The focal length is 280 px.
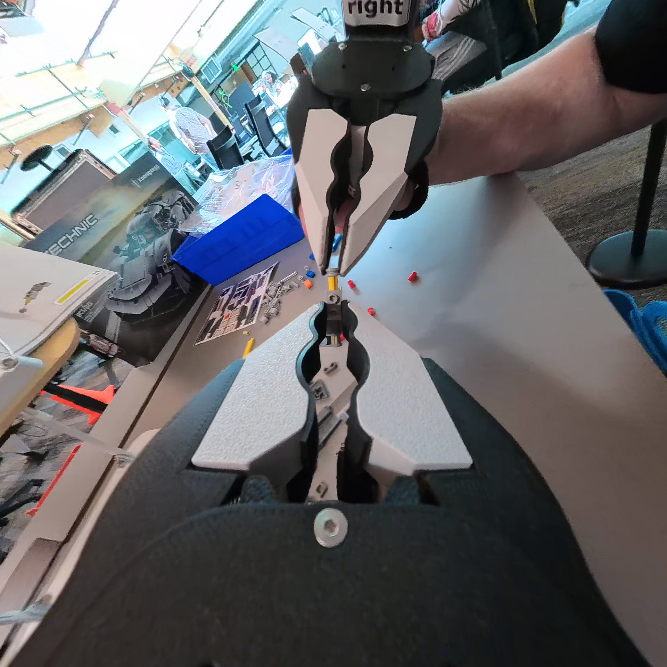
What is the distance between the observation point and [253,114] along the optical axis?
271.5cm

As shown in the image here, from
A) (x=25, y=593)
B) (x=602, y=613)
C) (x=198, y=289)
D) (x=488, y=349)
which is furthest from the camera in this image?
(x=198, y=289)

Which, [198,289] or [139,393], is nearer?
[139,393]

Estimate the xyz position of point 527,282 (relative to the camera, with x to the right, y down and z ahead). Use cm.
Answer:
(15.1, -3.9, 21.7)

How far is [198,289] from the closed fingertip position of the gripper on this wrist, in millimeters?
617

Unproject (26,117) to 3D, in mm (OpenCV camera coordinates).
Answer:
(-5056, -3551, 4609)

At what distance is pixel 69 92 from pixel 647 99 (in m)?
7.22

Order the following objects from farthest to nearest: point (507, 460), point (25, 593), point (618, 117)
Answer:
point (25, 593) > point (618, 117) > point (507, 460)

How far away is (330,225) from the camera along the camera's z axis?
0.14 metres

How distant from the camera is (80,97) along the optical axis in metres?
4.69

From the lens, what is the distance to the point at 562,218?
1.16m

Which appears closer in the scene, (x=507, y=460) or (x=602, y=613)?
(x=602, y=613)

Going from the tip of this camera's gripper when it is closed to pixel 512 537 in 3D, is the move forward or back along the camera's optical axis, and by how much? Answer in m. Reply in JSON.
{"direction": "back", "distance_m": 0.100}

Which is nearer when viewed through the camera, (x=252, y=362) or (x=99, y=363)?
(x=252, y=362)

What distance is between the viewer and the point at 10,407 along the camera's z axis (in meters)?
0.23

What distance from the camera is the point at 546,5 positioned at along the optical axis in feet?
4.41

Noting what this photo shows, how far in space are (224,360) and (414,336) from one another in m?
0.29

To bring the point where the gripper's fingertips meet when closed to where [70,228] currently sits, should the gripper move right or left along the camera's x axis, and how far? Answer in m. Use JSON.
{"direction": "left", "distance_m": 0.461}

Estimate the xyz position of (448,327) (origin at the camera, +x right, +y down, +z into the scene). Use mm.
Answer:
(95, -5, 232)

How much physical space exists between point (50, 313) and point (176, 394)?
192mm

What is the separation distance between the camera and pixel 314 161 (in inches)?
6.08

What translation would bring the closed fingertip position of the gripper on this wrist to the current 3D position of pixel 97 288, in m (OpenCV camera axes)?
(-0.264, -0.035, 0.161)

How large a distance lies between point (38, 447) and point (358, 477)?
15.130 feet

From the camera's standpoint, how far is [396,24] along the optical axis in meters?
0.17

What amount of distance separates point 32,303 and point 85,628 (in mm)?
370

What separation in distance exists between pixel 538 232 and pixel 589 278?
0.07 metres

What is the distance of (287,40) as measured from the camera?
169.6 cm
